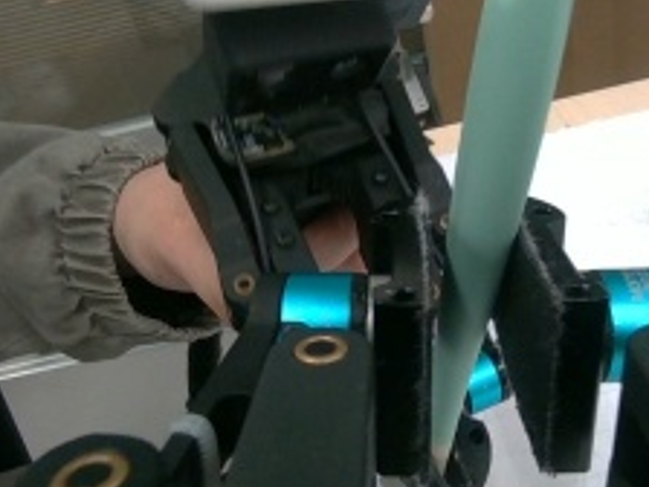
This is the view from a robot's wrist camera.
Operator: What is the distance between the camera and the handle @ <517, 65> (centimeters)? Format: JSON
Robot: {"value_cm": 7.8}
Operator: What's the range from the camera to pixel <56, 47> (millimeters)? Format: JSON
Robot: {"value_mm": 2525}
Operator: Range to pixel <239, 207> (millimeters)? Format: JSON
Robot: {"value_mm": 172}
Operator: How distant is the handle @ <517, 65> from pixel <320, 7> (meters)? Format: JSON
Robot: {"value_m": 0.071}
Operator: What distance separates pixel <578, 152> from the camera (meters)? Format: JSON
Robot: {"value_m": 0.455}
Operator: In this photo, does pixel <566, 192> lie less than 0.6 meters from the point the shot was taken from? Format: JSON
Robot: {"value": true}
